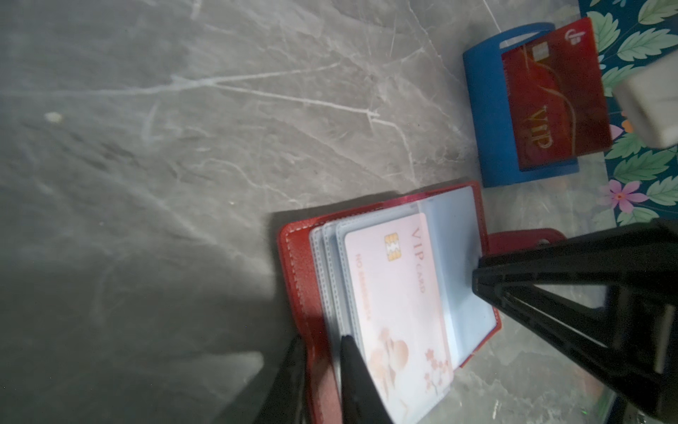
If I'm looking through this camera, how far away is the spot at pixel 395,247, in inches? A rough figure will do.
around 4 in
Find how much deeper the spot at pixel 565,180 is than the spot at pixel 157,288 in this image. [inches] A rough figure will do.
around 9 in
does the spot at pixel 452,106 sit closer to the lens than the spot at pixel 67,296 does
nope
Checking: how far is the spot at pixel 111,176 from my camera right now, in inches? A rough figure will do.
around 3 in
